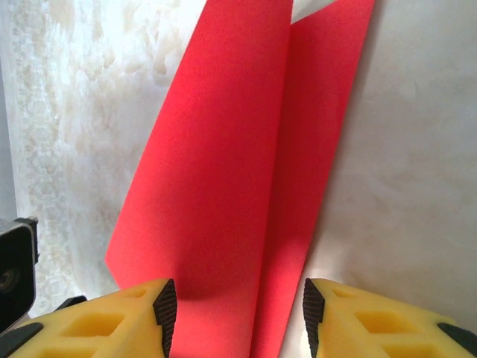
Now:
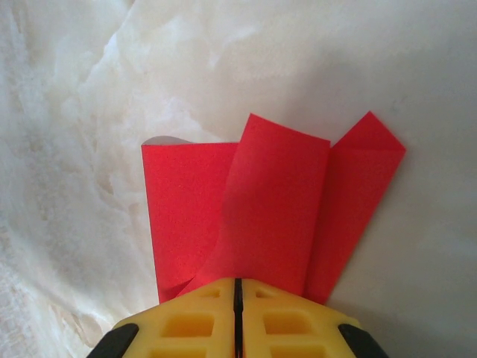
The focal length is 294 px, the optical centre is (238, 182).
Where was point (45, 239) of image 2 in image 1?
[104, 147]
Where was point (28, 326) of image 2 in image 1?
[78, 246]
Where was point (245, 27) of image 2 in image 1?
out of view
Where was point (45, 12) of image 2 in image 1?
out of view
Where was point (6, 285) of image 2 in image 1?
[64, 213]
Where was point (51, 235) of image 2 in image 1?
[109, 141]
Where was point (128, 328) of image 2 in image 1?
on the gripper
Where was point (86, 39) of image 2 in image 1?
out of view
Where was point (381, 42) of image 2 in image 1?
out of view
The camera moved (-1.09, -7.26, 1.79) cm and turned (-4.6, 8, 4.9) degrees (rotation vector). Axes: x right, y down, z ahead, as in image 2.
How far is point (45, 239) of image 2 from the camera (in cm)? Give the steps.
Match in image 1: (104, 147)
Lens distortion: small
With the camera's turn undone = (104, 147) rotated by (4.6, -8, -4.9) degrees = (45, 134)
Disparity in y = 134 − 239 = -105 px
Pixels from centre = 134 − 182 = -48 px
Depth = (focal length × move down − pixels from centre × move ahead) ÷ disparity = (294 × (-7.26) − (-48) × 1.79) ÷ (-105) = (-2134.44 − (-85.92)) ÷ (-105) = -2048.52 ÷ (-105) = 19.5 cm
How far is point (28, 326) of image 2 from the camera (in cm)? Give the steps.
Match in image 1: (78, 246)
Lens distortion: small
With the camera's turn undone = (78, 246) rotated by (4.6, -8, -4.9) degrees = (29, 242)
Disparity in y = 242 − 326 = -84 px
Pixels from centre = 242 − 182 = 60 px
Depth = (focal length × move down − pixels from centre × move ahead) ÷ disparity = (294 × (-7.26) − 60 × 1.79) ÷ (-84) = (-2134.44 − 107.4) ÷ (-84) = -2241.84 ÷ (-84) = 26.7 cm
